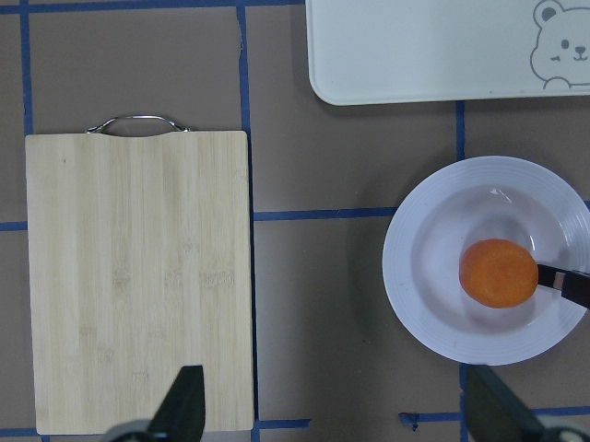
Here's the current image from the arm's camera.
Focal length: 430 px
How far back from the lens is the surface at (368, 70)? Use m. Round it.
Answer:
0.48 metres
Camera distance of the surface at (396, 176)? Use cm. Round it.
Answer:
49 centimetres
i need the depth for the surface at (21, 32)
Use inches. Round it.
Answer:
19 inches
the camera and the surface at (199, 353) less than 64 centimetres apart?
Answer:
yes
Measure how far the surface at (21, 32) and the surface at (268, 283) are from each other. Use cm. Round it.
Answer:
39 centimetres
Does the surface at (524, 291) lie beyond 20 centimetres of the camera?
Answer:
yes
